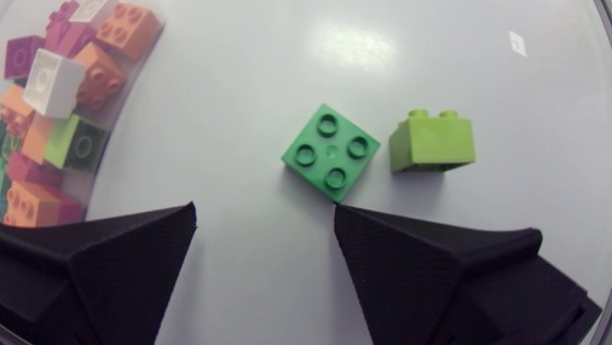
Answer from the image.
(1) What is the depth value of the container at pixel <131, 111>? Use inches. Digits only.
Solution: 5.5
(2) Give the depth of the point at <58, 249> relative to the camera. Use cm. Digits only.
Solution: 3.4
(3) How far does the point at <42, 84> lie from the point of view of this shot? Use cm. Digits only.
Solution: 6.9
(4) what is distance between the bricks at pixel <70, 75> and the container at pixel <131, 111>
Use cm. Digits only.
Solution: 5.5
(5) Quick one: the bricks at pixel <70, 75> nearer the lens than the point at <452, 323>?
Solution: no
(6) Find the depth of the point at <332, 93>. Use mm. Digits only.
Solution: 138
